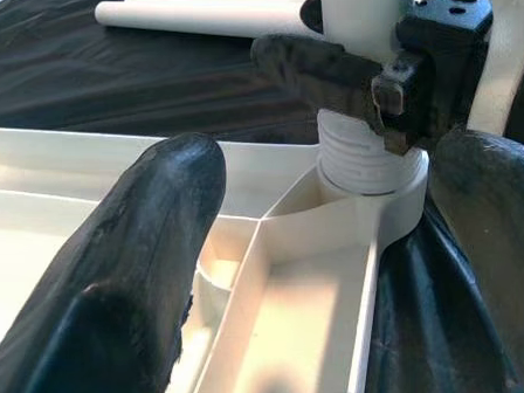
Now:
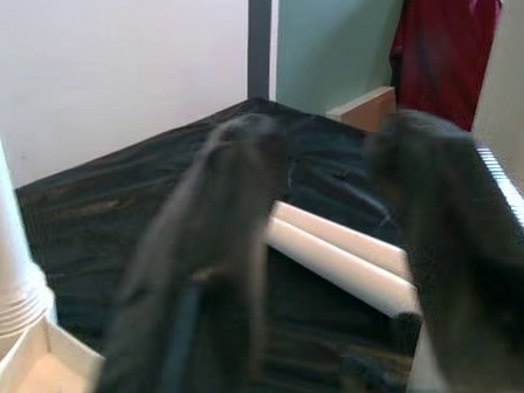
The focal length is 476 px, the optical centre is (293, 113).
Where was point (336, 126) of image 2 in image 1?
out of view
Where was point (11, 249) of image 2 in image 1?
out of view
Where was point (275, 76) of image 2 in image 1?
out of view
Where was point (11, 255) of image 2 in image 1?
out of view
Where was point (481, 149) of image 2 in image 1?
on the gripper
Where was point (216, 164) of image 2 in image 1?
on the gripper
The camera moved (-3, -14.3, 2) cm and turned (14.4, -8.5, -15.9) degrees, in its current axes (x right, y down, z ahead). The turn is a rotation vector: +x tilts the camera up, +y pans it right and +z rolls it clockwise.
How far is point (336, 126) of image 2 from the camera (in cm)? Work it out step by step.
Same point in image 1: out of view, so can't triangulate
Depth by eye ≈ 94.0 cm
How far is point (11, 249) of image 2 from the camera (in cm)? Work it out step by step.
Same point in image 1: out of view, so can't triangulate
Depth by eye ≈ 36.1 cm
